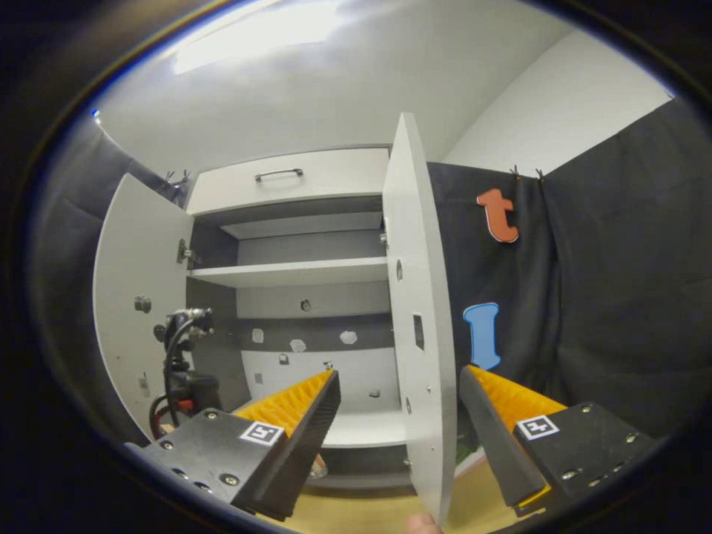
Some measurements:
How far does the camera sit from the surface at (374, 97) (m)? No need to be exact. 1.26 meters.
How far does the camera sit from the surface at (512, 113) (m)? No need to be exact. 1.02 meters.
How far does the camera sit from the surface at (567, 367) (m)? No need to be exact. 0.61 meters.
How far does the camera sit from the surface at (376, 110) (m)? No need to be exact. 1.40 meters.
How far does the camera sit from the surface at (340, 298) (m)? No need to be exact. 0.71 meters.
